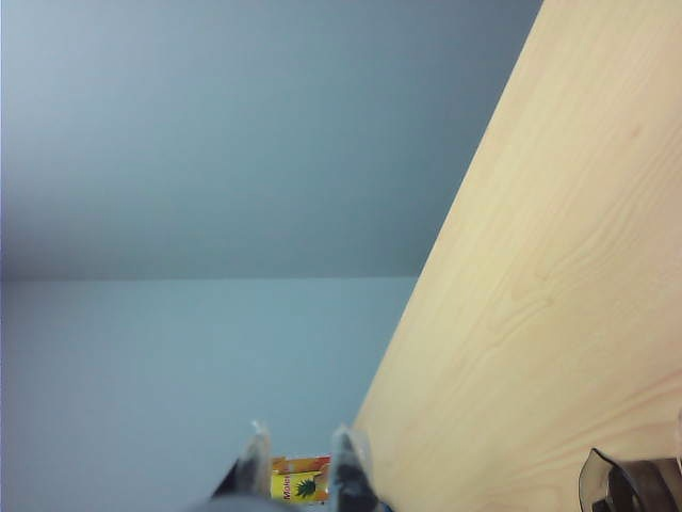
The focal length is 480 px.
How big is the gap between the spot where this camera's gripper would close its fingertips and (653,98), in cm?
35.0

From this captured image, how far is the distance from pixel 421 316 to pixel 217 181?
1465 mm

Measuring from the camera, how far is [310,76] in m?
1.714

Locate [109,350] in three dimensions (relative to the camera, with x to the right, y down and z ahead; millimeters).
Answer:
(-1092, 440, 2235)

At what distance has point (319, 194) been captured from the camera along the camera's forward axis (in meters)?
2.176

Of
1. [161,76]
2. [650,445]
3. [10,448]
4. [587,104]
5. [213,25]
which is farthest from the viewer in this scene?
[10,448]

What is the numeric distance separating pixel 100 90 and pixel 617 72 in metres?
1.722

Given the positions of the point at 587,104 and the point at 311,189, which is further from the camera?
the point at 311,189

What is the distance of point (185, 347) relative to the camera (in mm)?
2304

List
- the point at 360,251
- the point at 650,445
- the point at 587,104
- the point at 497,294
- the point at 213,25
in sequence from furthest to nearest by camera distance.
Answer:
the point at 360,251
the point at 213,25
the point at 497,294
the point at 587,104
the point at 650,445

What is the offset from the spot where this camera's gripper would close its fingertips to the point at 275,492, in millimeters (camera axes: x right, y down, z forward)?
(-174, 568, 1145)

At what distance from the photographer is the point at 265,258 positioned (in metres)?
2.490

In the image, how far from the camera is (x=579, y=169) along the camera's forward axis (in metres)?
0.409

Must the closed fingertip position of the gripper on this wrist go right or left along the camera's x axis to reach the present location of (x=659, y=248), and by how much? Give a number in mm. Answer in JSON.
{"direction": "right", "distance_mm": 218}

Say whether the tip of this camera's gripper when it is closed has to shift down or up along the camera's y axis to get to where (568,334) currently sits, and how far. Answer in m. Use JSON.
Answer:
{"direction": "down", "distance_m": 0.032}

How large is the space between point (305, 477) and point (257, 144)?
4.043 ft

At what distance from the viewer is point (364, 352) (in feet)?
7.967

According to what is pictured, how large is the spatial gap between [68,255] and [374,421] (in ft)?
6.027

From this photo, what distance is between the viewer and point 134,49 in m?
1.570

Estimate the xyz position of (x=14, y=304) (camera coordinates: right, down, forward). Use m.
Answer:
(-1.588, 0.239, 2.320)

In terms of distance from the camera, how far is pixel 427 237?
2.536 metres

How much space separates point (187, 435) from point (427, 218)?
147.3cm

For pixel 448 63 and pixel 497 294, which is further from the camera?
pixel 448 63

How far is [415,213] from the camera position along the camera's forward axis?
237.6 cm

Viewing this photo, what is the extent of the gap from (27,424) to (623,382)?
2285 millimetres

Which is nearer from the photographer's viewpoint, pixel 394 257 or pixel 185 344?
pixel 185 344

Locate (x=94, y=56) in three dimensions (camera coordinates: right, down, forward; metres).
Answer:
(-0.816, -0.640, 1.570)
